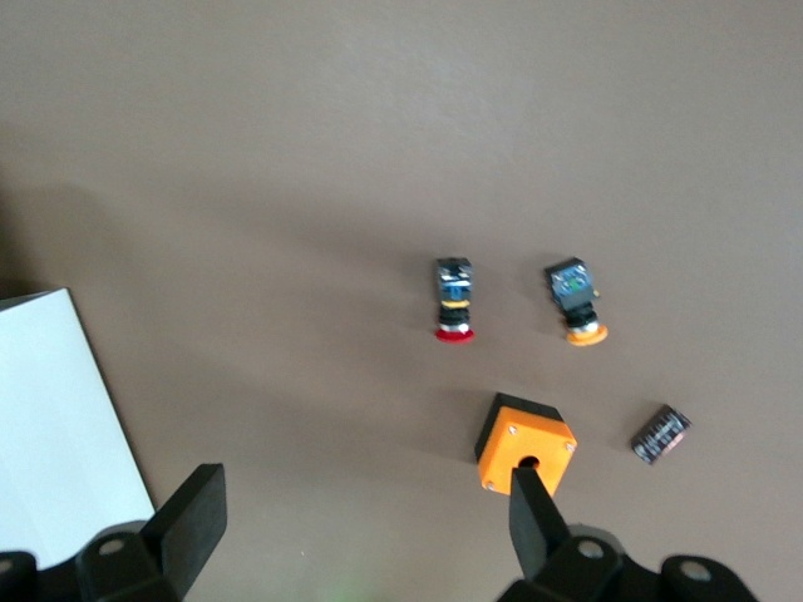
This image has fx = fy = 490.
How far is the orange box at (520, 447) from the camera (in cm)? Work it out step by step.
Physical size ≈ 9.4 cm
Endpoints: (479, 436), (569, 462)
Size in pixels = √((569 - 479)² + (462 - 436)²) = 94 px
Depth = focal length · physical size / size in pixels = 490 · 9.4 / 94 = 49.0 cm
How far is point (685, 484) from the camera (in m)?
0.555
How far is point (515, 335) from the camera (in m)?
0.498
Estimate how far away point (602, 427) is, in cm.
53.1
